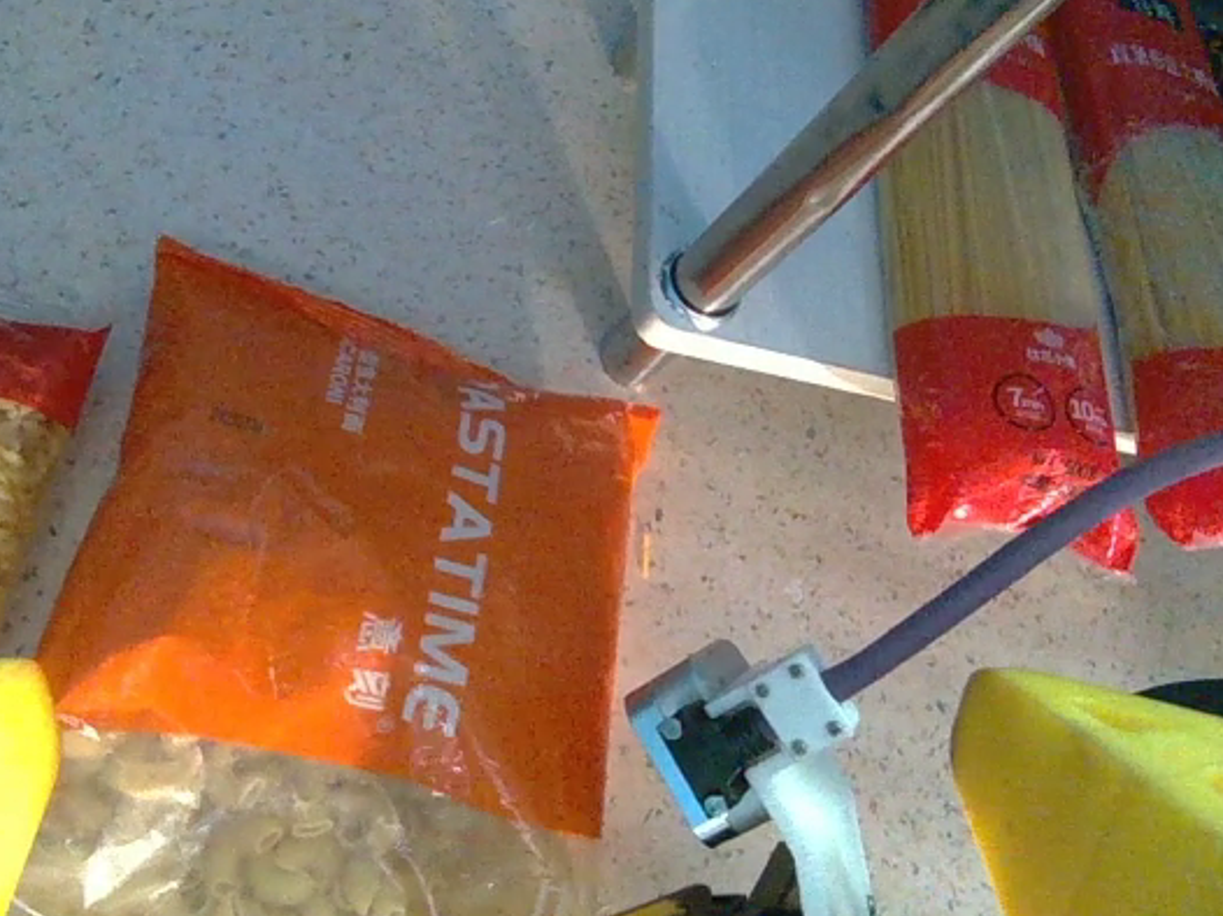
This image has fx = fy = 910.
Figure out whether the orange bag at 352,559 or the red pack at 1152,129 is nearer the camera. Answer in a sentence.
Between the red pack at 1152,129 and the orange bag at 352,559, the one closer to the camera is the orange bag.
I'm curious how wide the orange bag at 352,559 is. (Unit: meters) Answer in a sentence.
The orange bag at 352,559 measures 0.153 metres across.
how far is the red pack at 1152,129 from the orange bag at 352,559 in real life
(Unit: meters) Answer in a sentence.
The direct distance between the orange bag at 352,559 and the red pack at 1152,129 works out to 0.379 metres.
